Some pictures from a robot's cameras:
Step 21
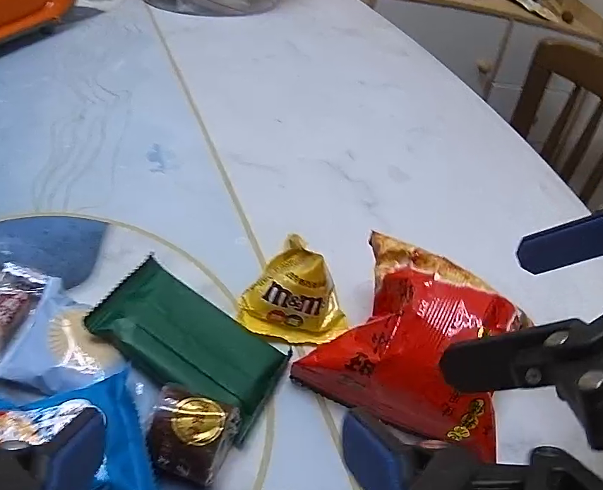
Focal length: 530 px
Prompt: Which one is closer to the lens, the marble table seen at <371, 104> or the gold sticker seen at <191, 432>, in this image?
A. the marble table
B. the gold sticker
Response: B

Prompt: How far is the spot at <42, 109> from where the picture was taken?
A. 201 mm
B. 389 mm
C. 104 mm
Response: B

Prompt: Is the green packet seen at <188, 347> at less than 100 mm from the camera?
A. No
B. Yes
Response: A

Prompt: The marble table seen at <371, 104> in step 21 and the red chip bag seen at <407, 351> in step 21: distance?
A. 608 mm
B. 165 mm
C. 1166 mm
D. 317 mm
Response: D

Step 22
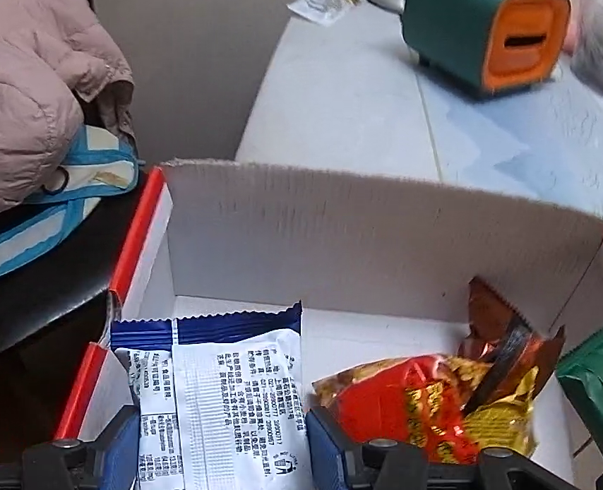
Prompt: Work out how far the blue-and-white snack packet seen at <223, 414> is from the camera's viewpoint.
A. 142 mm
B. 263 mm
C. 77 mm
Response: A

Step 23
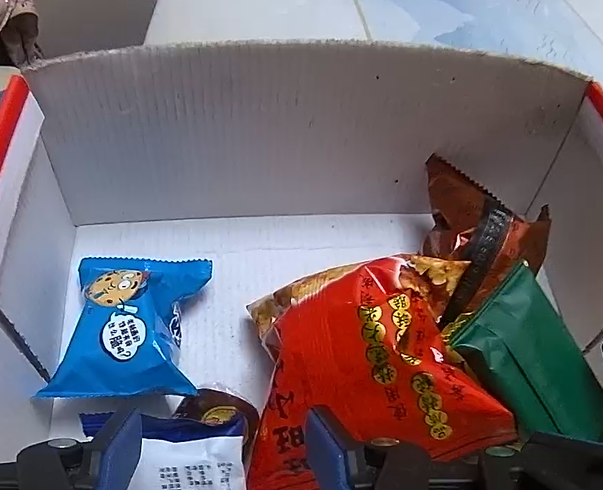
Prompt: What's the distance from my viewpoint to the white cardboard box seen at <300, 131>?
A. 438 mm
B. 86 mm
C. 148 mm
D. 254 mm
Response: D

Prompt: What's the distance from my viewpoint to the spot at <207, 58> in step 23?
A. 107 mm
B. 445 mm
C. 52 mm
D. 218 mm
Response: D

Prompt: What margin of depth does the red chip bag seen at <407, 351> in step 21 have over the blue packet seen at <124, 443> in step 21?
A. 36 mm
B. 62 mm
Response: A

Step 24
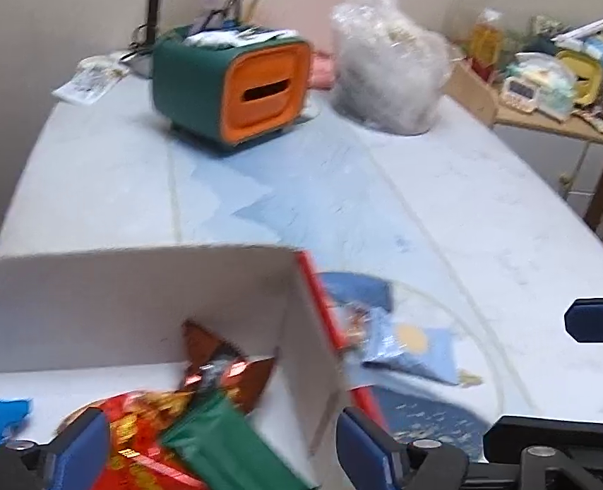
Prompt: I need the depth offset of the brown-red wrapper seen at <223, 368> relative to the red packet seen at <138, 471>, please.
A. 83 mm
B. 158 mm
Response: A

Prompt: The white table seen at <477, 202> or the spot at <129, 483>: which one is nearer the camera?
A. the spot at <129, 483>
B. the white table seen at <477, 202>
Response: A

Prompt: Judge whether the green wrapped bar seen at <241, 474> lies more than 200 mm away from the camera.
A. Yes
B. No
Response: A

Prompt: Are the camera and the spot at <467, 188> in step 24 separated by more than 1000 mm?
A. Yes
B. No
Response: B

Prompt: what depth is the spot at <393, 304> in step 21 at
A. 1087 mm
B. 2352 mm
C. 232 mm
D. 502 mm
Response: C

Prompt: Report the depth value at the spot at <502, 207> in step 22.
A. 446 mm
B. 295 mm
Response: B

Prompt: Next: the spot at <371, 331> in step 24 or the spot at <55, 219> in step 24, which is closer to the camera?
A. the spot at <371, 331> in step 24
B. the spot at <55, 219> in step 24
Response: A

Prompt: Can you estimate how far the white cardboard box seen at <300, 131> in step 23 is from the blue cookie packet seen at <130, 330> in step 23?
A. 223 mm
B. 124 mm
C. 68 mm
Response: B

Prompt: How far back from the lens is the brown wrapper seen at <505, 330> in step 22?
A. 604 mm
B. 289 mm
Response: B

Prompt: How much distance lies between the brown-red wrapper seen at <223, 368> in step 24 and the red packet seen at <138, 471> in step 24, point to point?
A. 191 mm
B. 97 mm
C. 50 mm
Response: B

